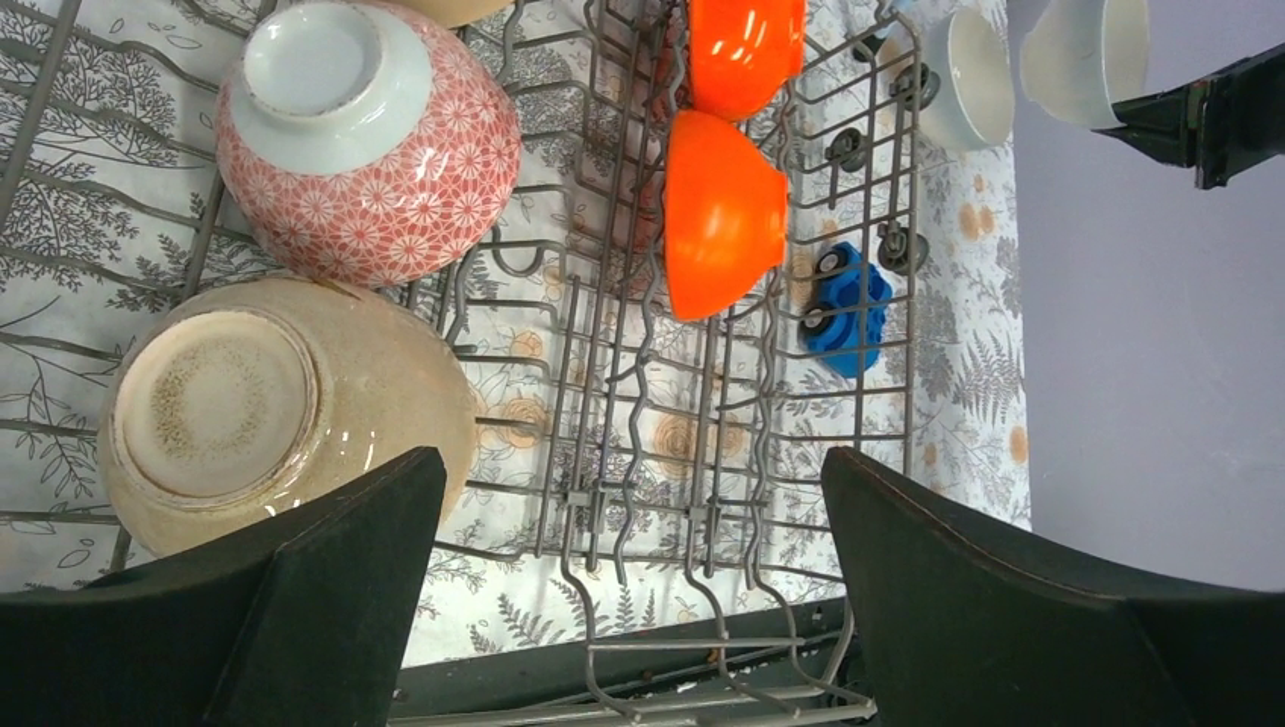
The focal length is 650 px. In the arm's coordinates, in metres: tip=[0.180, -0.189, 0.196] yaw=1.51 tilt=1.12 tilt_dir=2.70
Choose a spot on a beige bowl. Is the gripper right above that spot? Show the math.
Beige bowl: pixel (287, 382)
Spot straight below the gripper: (387, 446)
Error right in the image ≈ -0.058 m
Error up in the image ≈ 0.018 m
Image right, in the arm's axes = (cos(yaw), sin(yaw)) = (cos(1.51), sin(1.51)) = (0.061, 0.998)
Image up, in the arm's axes = (-sin(yaw), cos(yaw)) = (-0.998, 0.061)
Move = error right * image right + error up * image up = -0.058 * (0.061, 0.998) + 0.018 * (-0.998, 0.061) = (-0.022, -0.057) m
Target = tip + move = (0.180, -0.189) + (-0.022, -0.057) = (0.158, -0.246) m
Distance to move = sqrt((-0.022)^2 + (-0.057)^2) = 0.061 m
Lined up (within 0.02 m)? 0.061 >= 0.02, so no
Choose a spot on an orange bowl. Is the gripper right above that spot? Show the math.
Orange bowl: pixel (725, 188)
Spot straight below the gripper: (387, 446)
Error right in the image ≈ 0.124 m
Error up in the image ≈ 0.124 m
Image right, in the arm's axes = (cos(yaw), sin(yaw)) = (cos(1.51), sin(1.51)) = (0.061, 0.998)
Image up, in the arm's axes = (-sin(yaw), cos(yaw)) = (-0.998, 0.061)
Move = error right * image right + error up * image up = 0.124 * (0.061, 0.998) + 0.124 * (-0.998, 0.061) = (-0.116, 0.131) m
Target = tip + move = (0.180, -0.189) + (-0.116, 0.131) = (0.064, -0.058) m
Distance to move = sqrt((-0.116)^2 + 0.131^2) = 0.175 m
Lined up (within 0.02 m)? 0.175 >= 0.02, so no
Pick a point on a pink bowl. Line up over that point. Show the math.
Pink bowl: pixel (367, 135)
Spot straight below the gripper: (387, 446)
Error right in the image ≈ -0.038 m
Error up in the image ≈ 0.103 m
Image right, in the arm's axes = (cos(yaw), sin(yaw)) = (cos(1.51), sin(1.51)) = (0.061, 0.998)
Image up, in the arm's axes = (-sin(yaw), cos(yaw)) = (-0.998, 0.061)
Move = error right * image right + error up * image up = -0.038 * (0.061, 0.998) + 0.103 * (-0.998, 0.061) = (-0.105, -0.032) m
Target = tip + move = (0.180, -0.189) + (-0.105, -0.032) = (0.075, -0.221) m
Distance to move = sqrt((-0.105)^2 + (-0.032)^2) = 0.110 m
Lined up before the move (within 0.02 m)? 0.110 >= 0.02, so no
